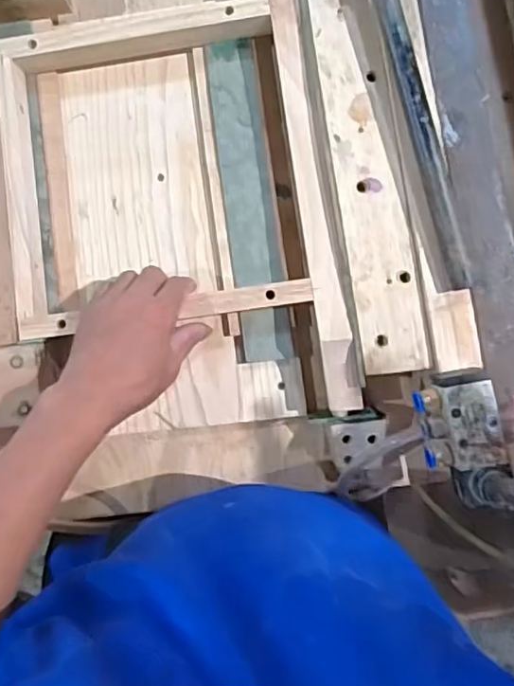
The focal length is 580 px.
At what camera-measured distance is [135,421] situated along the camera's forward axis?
1.918 feet

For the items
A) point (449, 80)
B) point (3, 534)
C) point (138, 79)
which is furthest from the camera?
point (138, 79)

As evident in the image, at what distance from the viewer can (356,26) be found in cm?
50.7

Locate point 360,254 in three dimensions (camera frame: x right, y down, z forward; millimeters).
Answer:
(90, -81, 524)

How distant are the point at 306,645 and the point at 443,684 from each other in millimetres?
62

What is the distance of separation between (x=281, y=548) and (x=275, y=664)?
0.104 metres

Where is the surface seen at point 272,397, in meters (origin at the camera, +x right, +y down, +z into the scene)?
(0.012, 0.048, 0.586)

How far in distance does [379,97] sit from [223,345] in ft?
0.898

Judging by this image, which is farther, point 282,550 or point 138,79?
point 138,79

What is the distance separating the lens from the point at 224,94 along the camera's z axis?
0.552m

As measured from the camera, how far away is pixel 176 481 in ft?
1.986

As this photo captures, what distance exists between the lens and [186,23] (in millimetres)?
503

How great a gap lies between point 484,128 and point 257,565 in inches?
15.64

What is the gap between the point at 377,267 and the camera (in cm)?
52.5

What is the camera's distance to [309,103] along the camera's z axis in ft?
1.686

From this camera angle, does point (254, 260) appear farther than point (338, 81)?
Yes

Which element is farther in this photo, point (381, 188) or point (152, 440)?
point (152, 440)

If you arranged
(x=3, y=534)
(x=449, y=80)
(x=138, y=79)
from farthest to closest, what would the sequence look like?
1. (x=138, y=79)
2. (x=449, y=80)
3. (x=3, y=534)

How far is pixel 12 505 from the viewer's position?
1.309ft

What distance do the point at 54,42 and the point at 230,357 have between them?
0.348 meters

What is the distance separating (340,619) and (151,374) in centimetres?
21.3

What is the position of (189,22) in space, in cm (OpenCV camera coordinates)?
(-6.2, -30.0, 50.3)

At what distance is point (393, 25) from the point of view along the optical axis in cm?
47.6
